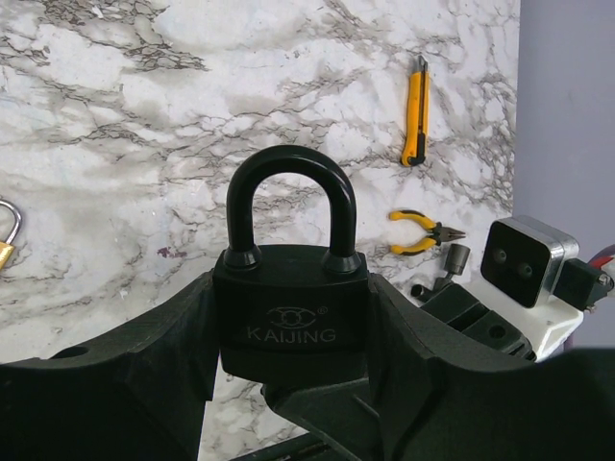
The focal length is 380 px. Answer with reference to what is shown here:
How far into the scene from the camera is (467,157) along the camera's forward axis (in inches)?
22.82

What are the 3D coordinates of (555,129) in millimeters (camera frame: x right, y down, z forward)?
(414, -179, 629)

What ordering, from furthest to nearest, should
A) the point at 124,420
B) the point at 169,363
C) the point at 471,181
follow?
the point at 471,181 > the point at 169,363 > the point at 124,420

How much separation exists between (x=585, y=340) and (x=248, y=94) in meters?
0.622

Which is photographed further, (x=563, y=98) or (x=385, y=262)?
(x=563, y=98)

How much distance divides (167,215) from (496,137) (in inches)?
21.48

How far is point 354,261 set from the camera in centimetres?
12.8

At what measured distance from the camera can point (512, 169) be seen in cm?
66.0

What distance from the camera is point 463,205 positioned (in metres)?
0.578

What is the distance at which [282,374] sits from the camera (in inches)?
5.25

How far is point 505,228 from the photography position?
21.6cm

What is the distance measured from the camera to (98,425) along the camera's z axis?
0.197ft

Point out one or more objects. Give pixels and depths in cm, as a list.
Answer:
- yellow utility knife [415,110]: 48.7 cm
- worktop [144,144]: 31.5 cm

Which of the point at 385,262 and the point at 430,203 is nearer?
the point at 385,262

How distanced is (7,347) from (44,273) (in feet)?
0.186

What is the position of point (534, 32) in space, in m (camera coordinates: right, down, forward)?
(0.396, -0.359, 0.658)

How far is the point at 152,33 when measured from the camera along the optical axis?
0.315m

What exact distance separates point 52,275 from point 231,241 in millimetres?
231
